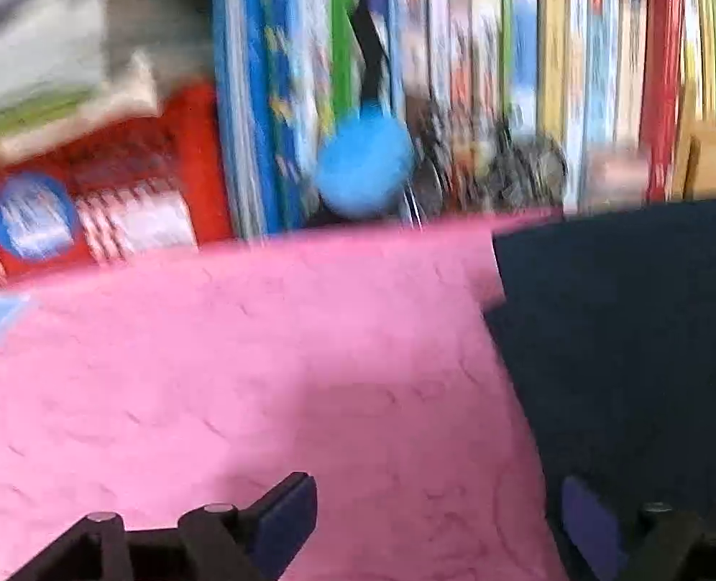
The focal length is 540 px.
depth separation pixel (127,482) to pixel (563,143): 7.9 inches
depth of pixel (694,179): 14.8 inches
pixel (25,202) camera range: 15.2 inches
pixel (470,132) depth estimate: 16.2 inches
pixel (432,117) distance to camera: 15.8 inches
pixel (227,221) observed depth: 15.8 inches
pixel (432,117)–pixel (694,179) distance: 8.8 inches
